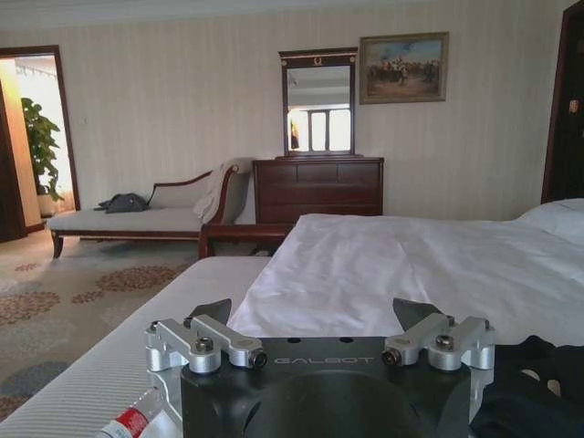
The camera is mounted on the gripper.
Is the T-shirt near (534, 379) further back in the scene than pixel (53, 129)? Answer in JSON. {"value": false}
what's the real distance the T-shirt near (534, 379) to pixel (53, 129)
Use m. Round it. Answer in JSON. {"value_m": 5.67}
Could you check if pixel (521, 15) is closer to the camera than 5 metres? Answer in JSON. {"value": true}
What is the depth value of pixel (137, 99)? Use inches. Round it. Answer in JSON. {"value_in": 145}
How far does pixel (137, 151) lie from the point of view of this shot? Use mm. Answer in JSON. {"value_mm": 3784}
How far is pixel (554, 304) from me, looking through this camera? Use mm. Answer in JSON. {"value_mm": 739}
